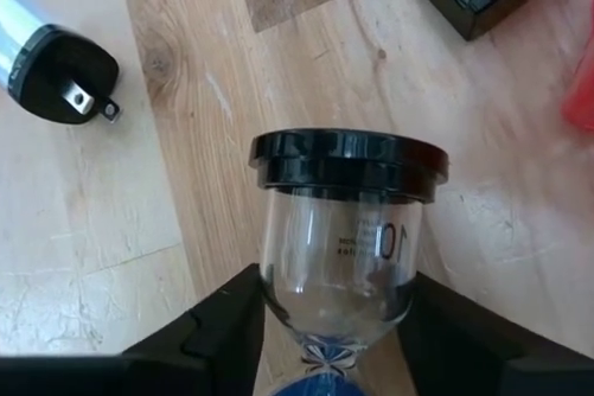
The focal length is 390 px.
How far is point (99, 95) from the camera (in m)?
0.127
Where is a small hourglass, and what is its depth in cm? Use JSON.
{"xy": [352, 179], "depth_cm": 7.8}
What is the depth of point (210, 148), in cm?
12.8
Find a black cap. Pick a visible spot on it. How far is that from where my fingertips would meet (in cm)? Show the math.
Where the fingertips would meet: pixel (330, 280), depth ≈ 10.9 cm
Black cap: pixel (342, 159), depth ≈ 7.8 cm
Forward = object depth - fingertip depth = 7.8 - 10.9 = -3.1 cm
Right of the fingertips ≈ -0.1 cm
Down from the fingertips ≈ -3.0 cm
Distance = √(forward² + right² + down²) = √((-3.1)² + (-0.1)² + (-3.0)²) = 4.3 cm
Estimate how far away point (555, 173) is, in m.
0.101
